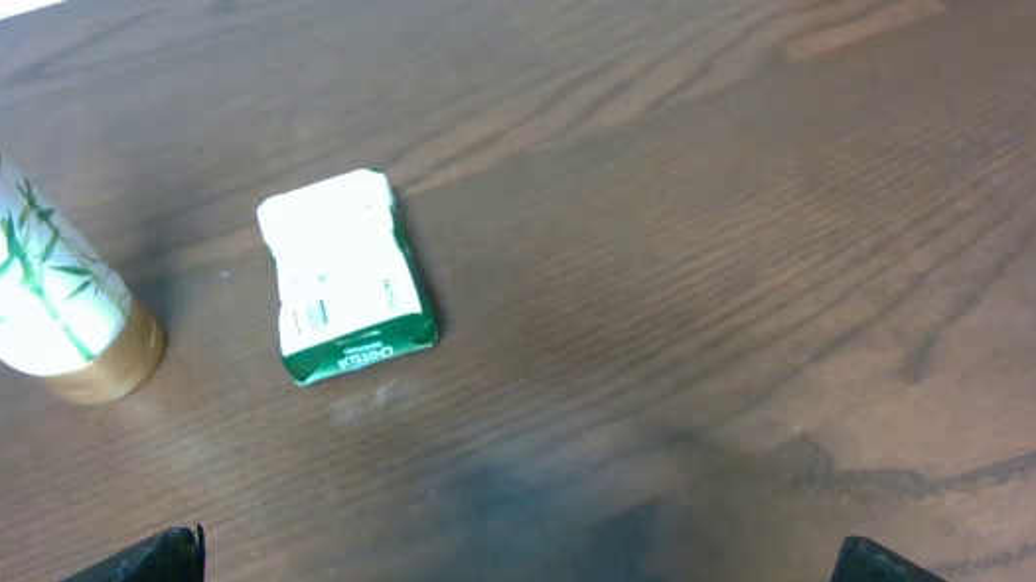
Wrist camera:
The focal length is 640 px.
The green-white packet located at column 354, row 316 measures 0.052 meters across.
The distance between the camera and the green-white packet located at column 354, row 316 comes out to 0.234 meters.
